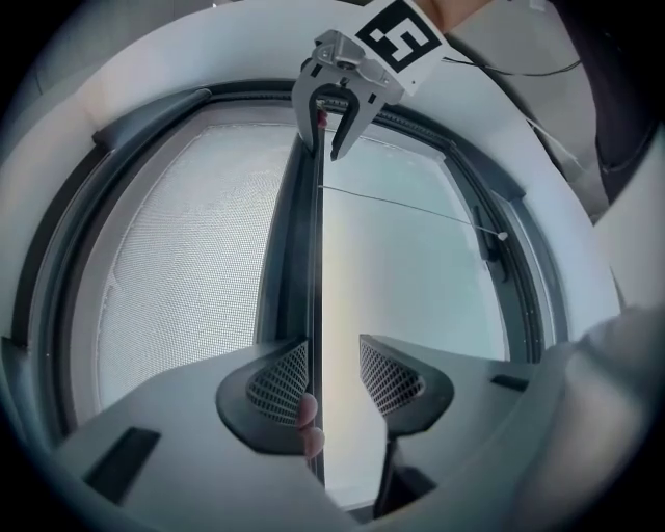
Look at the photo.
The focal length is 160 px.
Pixel (457,295) has a depth from the camera of 216 mm.
The camera is separated from pixel (443,285) by 217 mm.
The photo places pixel (463,343) at a depth of 189 mm.
